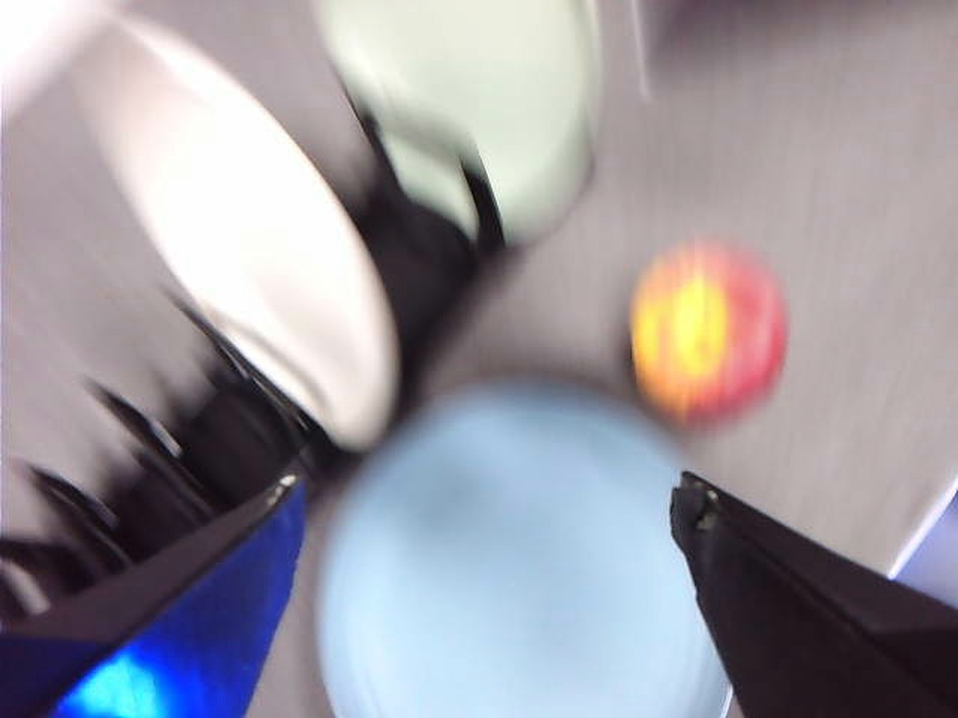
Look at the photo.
- TCP correction for the blue plate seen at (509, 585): 0.9 cm to the right and 14.5 cm down
- the apple sideways correction: 8.8 cm to the right
- the apple approach depth from the jaw tips: 14.8 cm
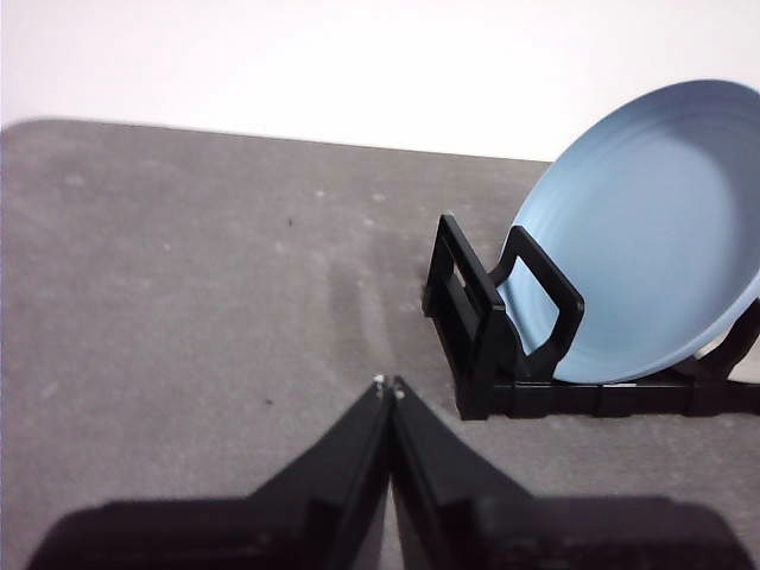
- the black plate rack seen at (494, 333) sideways correction: 5.6 cm to the right
- the black plate rack seen at (494, 333) approach depth from the jaw tips: 14.4 cm
